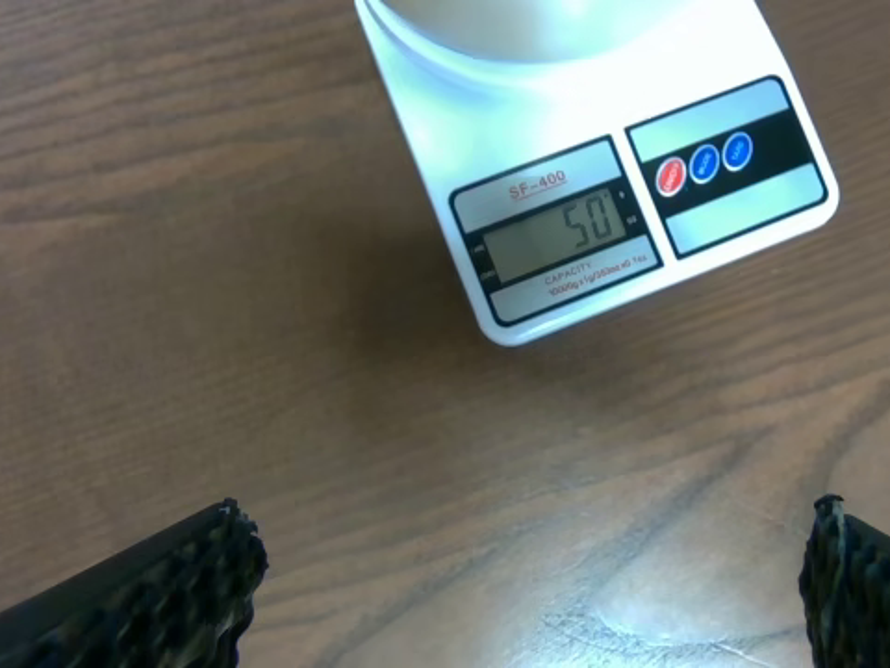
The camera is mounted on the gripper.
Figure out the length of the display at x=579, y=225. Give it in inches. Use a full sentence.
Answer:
The actual length of the display at x=579, y=225 is close to 2 in.
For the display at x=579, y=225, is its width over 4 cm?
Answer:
No
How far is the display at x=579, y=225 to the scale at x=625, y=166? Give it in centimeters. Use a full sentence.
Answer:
The 3D distance between the display at x=579, y=225 and the scale at x=625, y=166 comes to 3 cm.
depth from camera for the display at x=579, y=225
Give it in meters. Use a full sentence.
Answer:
Seen from the camera, the display at x=579, y=225 lies at a depth of 0.23 m.
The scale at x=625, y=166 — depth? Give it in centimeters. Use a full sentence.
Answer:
Measured from the camera, the scale at x=625, y=166 is 23 cm away.
